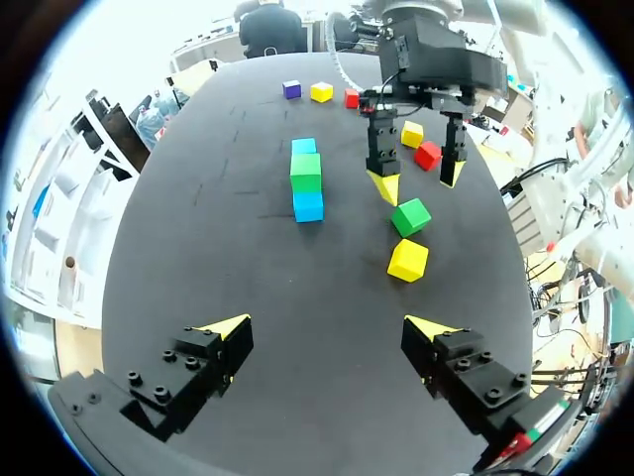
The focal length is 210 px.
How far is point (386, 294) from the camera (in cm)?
20.6
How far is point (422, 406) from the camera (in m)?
0.155
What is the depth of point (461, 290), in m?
0.206
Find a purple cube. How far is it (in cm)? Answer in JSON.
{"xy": [292, 88], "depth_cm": 32.4}
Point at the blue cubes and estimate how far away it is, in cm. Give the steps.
Location: (308, 207)
Edges: (293, 208), (323, 206)
Span in the image = sqrt((323 - 293)^2 + (208 - 206)^2) = 30 px
Actual span ≈ 3.1 cm
Distance = focal length * actual span / span in the image = 210 * 3.1 / 30 = 21.7 cm
